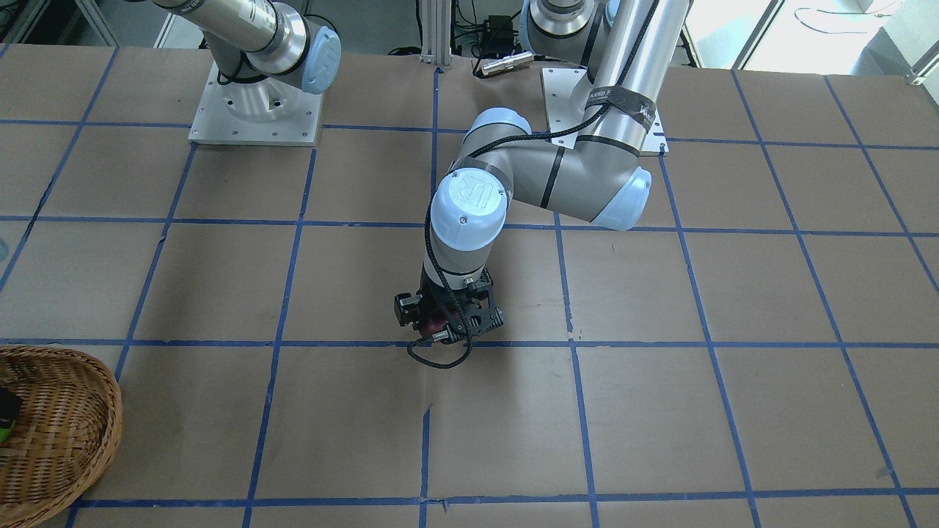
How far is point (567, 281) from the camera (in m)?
0.927
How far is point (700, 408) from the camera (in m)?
0.825
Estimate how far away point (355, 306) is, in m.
0.882
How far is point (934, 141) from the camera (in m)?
1.149
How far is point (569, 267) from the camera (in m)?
0.940
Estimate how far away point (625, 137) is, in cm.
56.3
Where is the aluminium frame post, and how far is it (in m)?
(436, 15), 1.089 m
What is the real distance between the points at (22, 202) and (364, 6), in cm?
179.4
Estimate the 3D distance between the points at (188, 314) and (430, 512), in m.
0.517
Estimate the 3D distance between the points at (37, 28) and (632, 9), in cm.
291.0
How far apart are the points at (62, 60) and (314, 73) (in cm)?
70.8
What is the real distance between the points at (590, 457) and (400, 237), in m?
0.497
